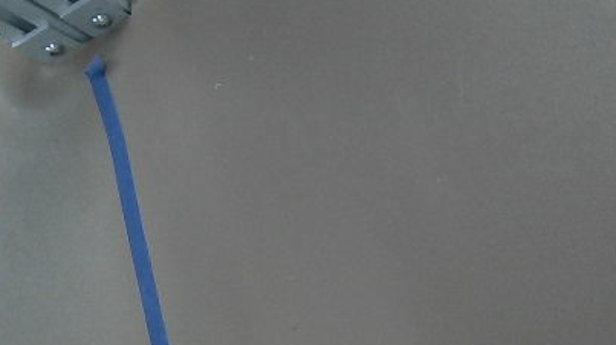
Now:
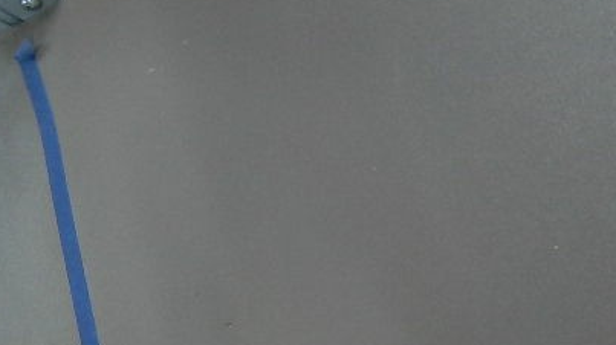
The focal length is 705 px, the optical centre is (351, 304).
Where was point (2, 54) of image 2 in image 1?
[72, 69]
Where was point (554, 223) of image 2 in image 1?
out of view
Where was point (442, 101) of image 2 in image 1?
[505, 114]
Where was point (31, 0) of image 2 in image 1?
[101, 18]
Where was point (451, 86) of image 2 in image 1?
[514, 99]
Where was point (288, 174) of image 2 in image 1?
[353, 185]
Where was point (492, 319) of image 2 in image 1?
[557, 324]
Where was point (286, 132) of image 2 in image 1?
[351, 144]
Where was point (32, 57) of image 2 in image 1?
[102, 72]
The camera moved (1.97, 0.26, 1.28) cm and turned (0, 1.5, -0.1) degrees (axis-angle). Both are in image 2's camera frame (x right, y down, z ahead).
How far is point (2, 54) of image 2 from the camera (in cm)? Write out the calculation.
Match in image 1: (72, 69)
Lens distortion: small
Corrected for the turn = (72, 69) rotated by (0, -1.5, 0.1) degrees = (51, 66)
Parallax in x = 51 − 2 = 49 px
Pixels from centre = 51 − 351 = -300 px
Depth = (focal length × move right − pixels from centre × move ahead) / parallax = (705 × 1.97 − (-300) × 1.28) / 49 = (1388.85 − (-384)) / 49 = 1772.85 / 49 = 36.2 cm
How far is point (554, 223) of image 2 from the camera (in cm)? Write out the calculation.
Match in image 1: out of view, so can't triangulate
Depth by eye ≈ 25.9 cm
